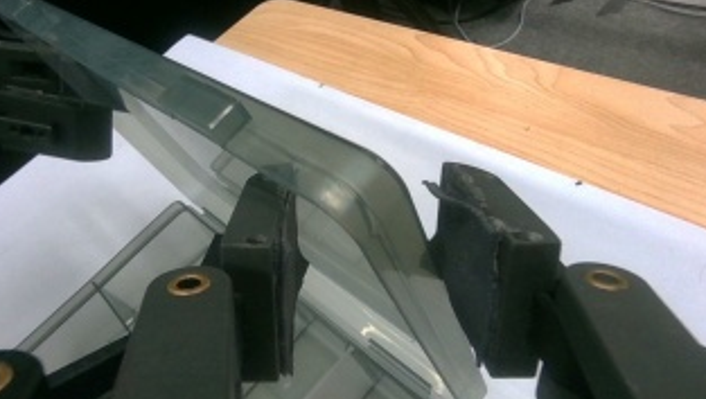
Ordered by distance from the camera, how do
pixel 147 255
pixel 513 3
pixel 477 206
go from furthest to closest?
1. pixel 513 3
2. pixel 147 255
3. pixel 477 206

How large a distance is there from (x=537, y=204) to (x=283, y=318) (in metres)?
0.21

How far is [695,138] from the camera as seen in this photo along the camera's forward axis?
0.934 feet

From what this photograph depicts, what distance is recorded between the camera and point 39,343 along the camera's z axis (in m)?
0.25

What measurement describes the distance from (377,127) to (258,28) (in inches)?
9.44

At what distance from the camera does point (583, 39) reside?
1.34m

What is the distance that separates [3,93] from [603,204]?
269 millimetres

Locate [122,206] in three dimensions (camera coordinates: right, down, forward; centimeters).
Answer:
(-17.0, 0.5, 35.6)

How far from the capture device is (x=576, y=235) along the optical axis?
245 mm

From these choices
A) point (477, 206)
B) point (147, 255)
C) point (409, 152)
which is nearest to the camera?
point (477, 206)

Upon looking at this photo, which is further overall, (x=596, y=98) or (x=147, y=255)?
(x=596, y=98)

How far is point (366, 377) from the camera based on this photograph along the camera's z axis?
0.708 feet

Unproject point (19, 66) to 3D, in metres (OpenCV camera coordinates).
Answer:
(-0.157, -0.063, 0.225)

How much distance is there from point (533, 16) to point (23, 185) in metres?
1.42

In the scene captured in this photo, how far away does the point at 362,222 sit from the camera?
0.283 feet

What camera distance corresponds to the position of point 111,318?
0.27 metres

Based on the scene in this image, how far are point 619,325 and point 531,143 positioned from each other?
0.27m

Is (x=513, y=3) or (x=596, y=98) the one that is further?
(x=513, y=3)

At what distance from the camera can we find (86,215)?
361 mm

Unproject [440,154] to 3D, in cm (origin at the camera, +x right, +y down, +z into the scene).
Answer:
(5.3, -2.7, 30.1)

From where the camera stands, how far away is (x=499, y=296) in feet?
0.26

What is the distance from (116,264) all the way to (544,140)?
26.6cm

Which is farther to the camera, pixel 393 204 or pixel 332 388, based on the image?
pixel 332 388
